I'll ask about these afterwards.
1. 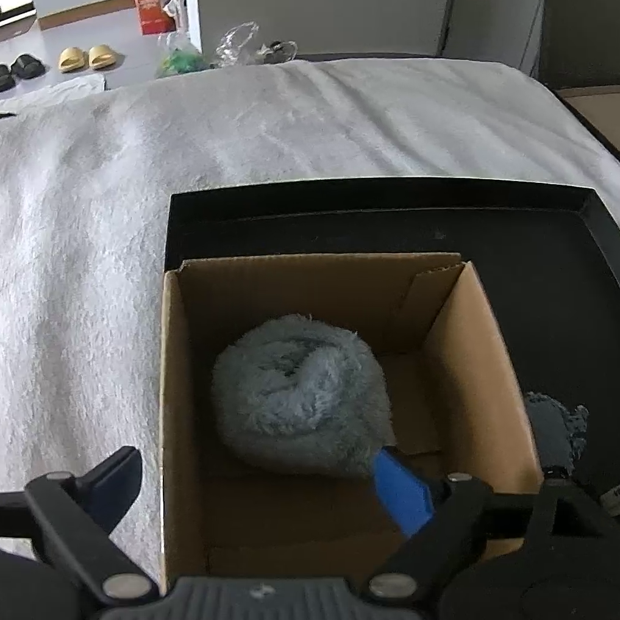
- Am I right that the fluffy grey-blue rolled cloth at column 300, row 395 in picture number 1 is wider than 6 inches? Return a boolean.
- false
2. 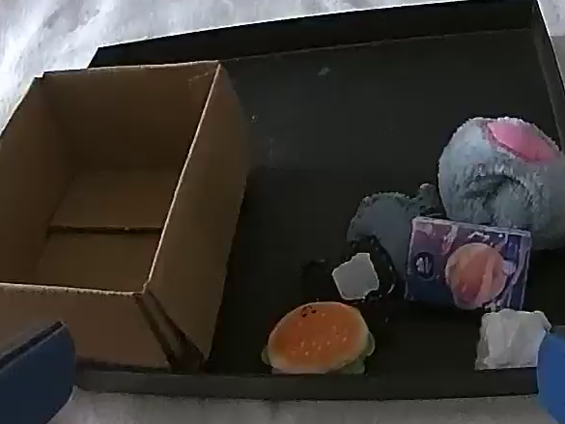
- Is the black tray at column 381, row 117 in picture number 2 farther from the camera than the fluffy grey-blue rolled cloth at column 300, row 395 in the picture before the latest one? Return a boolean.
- true
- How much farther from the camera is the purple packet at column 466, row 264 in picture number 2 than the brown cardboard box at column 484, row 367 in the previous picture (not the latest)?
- 8.1 inches
